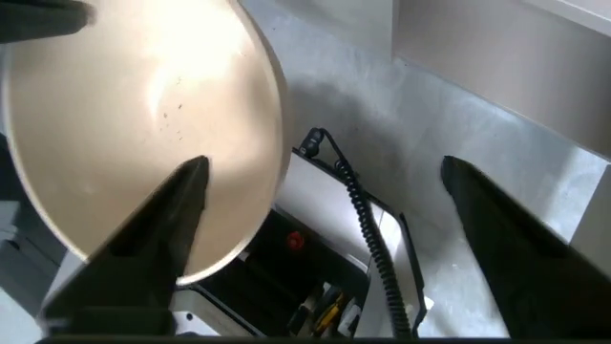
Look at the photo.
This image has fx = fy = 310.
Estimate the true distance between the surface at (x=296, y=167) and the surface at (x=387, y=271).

202 mm.

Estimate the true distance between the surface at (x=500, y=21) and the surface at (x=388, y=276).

440 mm.

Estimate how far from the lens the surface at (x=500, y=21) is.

499 mm.

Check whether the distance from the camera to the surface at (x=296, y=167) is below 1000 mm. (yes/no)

Yes.

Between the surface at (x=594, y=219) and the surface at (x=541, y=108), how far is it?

185 mm.

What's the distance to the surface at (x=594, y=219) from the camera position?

471 mm.

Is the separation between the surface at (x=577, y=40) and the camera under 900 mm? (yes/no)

Yes.

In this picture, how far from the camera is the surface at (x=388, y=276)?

446 mm.

